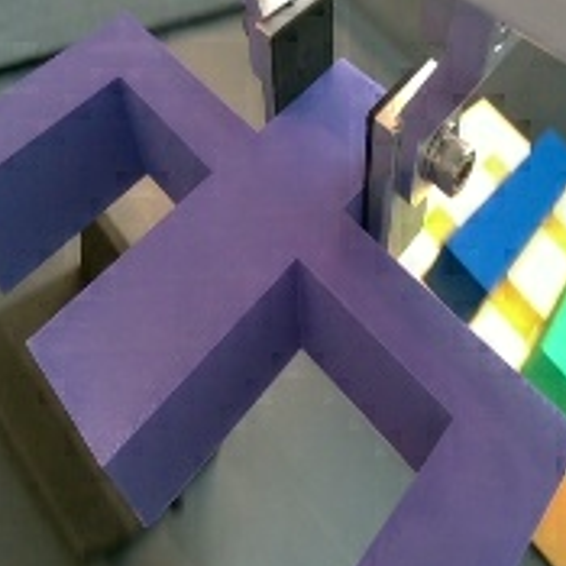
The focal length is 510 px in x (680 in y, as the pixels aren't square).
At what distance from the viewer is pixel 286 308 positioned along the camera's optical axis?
0.387 feet

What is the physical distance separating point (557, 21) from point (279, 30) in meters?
0.075

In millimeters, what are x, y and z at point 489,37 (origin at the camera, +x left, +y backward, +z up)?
(-40, -95, 36)

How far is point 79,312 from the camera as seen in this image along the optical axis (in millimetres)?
109

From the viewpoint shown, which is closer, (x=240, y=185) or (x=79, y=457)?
(x=240, y=185)

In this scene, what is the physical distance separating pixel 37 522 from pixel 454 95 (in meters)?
0.233

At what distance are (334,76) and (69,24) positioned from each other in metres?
0.338

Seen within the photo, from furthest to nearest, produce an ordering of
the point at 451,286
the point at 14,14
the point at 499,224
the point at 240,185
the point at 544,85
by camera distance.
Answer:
the point at 544,85 → the point at 14,14 → the point at 499,224 → the point at 451,286 → the point at 240,185

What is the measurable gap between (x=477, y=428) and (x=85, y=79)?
0.123 metres

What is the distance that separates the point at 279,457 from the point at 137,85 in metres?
0.193

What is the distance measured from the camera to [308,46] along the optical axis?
0.436ft

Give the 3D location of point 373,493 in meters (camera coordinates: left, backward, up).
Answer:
(-0.054, -0.296, -0.094)

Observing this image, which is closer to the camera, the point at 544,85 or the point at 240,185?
the point at 240,185

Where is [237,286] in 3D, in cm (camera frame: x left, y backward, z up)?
(1.0, -10.9, -0.1)

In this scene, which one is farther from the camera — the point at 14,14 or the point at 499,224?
the point at 14,14

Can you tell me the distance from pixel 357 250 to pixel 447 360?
2.7cm

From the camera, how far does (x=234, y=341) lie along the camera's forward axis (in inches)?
4.22

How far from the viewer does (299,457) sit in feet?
0.966

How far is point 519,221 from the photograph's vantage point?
1.097ft

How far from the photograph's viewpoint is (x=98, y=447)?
0.312 ft

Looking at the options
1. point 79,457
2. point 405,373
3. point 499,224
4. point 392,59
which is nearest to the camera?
point 405,373

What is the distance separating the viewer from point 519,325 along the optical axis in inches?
12.90

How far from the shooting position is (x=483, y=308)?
12.63 inches
